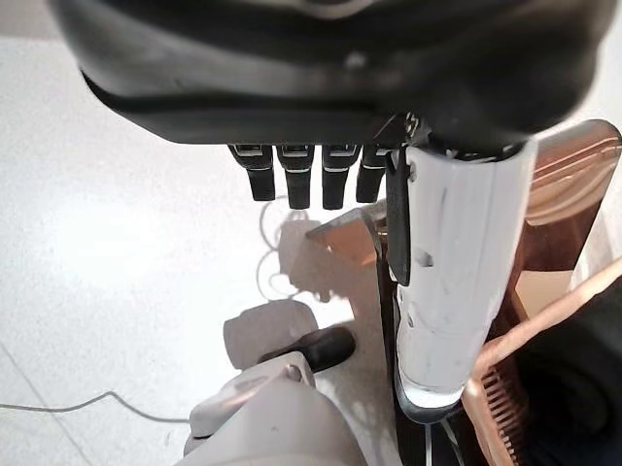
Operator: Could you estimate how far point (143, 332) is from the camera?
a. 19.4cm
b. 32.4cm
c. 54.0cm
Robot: c
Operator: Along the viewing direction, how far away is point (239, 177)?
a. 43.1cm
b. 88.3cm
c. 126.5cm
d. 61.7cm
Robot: d
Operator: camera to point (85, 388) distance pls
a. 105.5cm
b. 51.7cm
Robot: b
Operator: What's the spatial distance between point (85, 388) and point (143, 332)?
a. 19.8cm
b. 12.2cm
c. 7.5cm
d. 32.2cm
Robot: b
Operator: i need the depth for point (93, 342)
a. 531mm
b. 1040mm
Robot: a
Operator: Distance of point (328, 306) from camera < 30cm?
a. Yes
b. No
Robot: b
